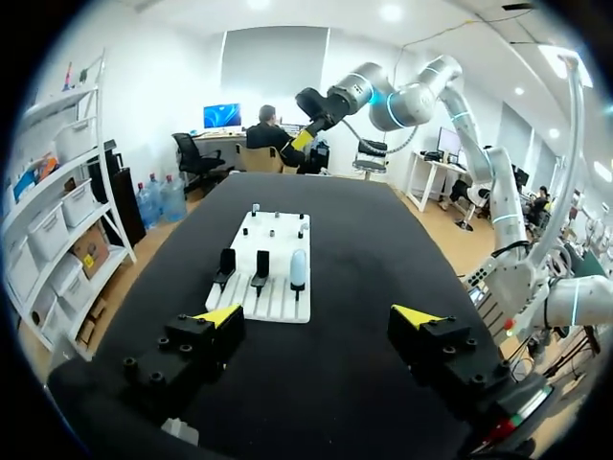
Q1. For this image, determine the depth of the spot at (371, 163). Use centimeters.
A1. Close to 200.6cm.

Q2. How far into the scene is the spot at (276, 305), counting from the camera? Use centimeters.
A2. It's about 28.0cm away.

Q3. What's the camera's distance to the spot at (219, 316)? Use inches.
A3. It's 3.3in away.

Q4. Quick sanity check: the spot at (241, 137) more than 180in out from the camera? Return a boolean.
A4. false

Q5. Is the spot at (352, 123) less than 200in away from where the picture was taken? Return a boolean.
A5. true

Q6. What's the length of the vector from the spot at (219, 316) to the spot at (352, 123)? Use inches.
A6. Estimated: 117.5in.

